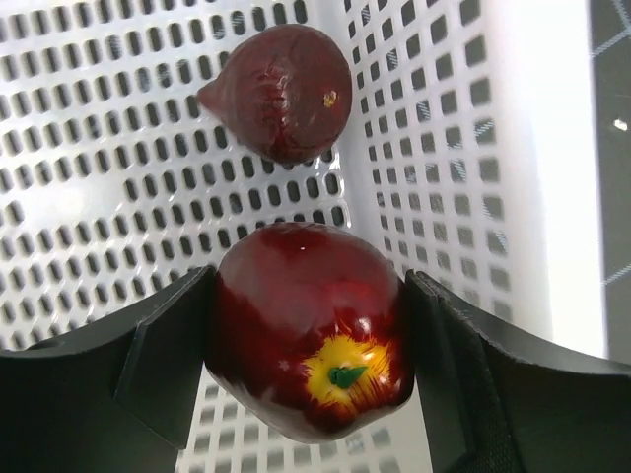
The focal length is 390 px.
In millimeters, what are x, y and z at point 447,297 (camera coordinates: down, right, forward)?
(17, 36, 108)

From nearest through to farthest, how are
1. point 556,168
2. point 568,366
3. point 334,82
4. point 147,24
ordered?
point 568,366 → point 556,168 → point 334,82 → point 147,24

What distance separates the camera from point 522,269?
0.103 m

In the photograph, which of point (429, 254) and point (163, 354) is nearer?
point (163, 354)

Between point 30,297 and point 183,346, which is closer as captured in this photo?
point 183,346

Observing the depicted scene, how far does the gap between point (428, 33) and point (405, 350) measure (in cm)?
9.9

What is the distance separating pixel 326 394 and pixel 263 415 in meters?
0.021

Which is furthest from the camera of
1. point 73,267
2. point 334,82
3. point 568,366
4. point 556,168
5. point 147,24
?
point 73,267

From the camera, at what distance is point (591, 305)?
3.90 inches

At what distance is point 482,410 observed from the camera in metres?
0.077

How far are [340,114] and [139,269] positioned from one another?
125 mm

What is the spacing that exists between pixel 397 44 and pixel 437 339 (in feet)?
0.347

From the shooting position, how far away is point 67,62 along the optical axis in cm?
17.4

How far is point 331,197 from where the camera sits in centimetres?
19.1

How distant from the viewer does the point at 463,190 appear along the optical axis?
0.121 meters

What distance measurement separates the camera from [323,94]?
0.141 metres

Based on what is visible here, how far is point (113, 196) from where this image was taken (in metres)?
0.186

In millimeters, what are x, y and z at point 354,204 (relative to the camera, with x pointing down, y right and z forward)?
(-16, 19, 192)

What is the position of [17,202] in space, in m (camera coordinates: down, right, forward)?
(-0.016, -0.145, 0.185)

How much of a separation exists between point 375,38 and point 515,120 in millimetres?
82

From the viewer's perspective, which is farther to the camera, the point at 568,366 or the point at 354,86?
the point at 354,86

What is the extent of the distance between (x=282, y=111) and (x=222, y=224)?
0.242 ft

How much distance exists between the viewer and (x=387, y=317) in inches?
4.25
